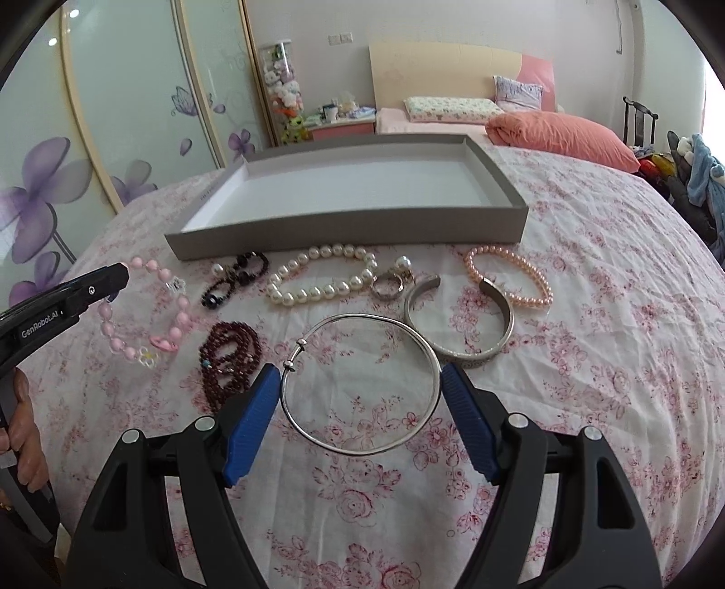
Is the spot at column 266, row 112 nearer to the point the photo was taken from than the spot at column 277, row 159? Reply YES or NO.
NO
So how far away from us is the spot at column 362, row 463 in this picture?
11.4 cm
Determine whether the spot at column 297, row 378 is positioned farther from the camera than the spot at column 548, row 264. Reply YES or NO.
NO
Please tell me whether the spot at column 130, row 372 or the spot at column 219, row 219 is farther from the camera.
the spot at column 219, row 219
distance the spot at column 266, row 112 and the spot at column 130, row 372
231.7 cm
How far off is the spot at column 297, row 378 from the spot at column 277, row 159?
33.2 cm
